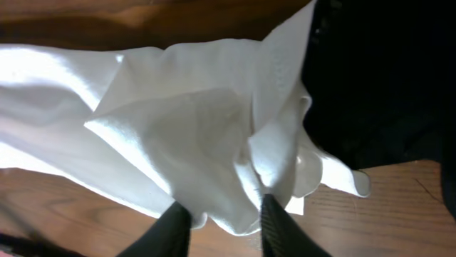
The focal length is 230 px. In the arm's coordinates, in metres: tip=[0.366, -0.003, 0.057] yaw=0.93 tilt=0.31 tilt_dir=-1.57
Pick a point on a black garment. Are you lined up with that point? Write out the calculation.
Black garment: at (379, 78)
Where the gripper would land: (252, 123)
Gap right in the image: about 0.058 m
Gap up in the image: about 0.039 m
Image right, in the arm's axes = (cos(yaw), sin(yaw)) = (cos(0.93), sin(0.93)) = (0.598, 0.802)
Image up, in the arm's axes = (-sin(yaw), cos(yaw)) = (-0.802, 0.598)
Move = gap right * image right + gap up * image up = 0.058 * (0.598, 0.802) + 0.039 * (-0.802, 0.598) = (0.003, 0.070) m
New position = tip + move = (0.366, -0.003) + (0.003, 0.070) = (0.369, 0.067) m
Distance to move = sqrt(0.003^2 + 0.070^2) = 0.070 m
Lined up (within 0.02 m)? 0.070 >= 0.02, so no
